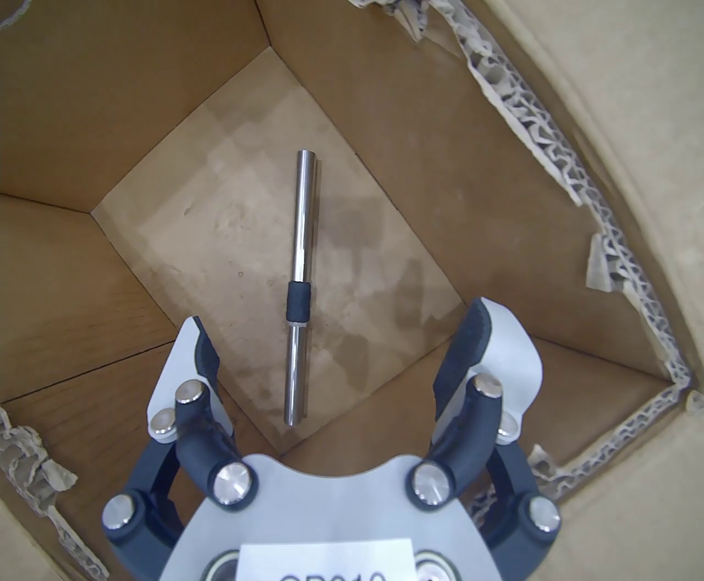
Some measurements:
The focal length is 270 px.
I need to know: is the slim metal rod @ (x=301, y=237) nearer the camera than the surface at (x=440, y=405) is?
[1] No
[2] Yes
1

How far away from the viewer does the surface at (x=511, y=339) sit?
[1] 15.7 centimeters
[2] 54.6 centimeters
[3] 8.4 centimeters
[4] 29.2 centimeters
3

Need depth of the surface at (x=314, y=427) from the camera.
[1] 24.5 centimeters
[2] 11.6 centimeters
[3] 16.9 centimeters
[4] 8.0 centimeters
1

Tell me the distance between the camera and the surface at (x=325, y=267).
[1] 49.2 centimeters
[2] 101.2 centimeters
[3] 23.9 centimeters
3

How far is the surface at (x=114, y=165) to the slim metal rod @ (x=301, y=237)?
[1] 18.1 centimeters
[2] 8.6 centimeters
1

